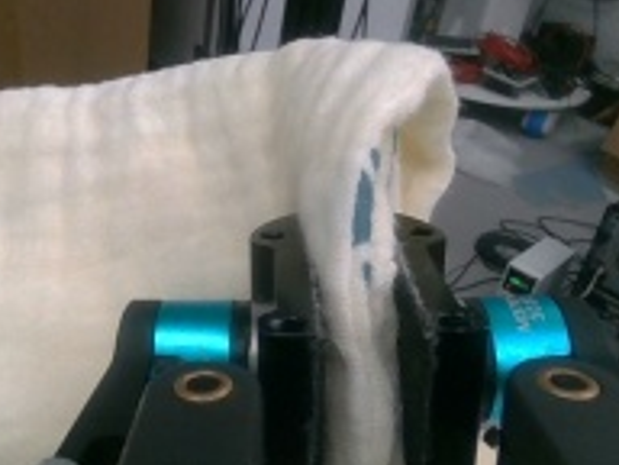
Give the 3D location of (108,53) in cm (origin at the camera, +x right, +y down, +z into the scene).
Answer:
(-52.2, -46.2, 179.6)

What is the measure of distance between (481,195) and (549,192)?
0.879 feet

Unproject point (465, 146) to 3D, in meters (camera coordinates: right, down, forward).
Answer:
(0.548, -0.301, 2.522)

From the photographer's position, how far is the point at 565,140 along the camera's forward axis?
2833 mm

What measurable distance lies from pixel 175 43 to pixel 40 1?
655 mm

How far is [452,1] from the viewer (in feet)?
9.727

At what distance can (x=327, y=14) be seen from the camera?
127.0cm

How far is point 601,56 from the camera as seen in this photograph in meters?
3.230

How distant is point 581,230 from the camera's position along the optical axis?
2.224 metres

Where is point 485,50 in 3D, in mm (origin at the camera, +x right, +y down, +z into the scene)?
(674, -703, 2766)

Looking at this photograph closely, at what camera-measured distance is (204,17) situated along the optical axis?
2.079 metres

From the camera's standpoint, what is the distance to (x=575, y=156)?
2720 millimetres

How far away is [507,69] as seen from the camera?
2.752 m

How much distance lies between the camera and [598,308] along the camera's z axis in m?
1.544
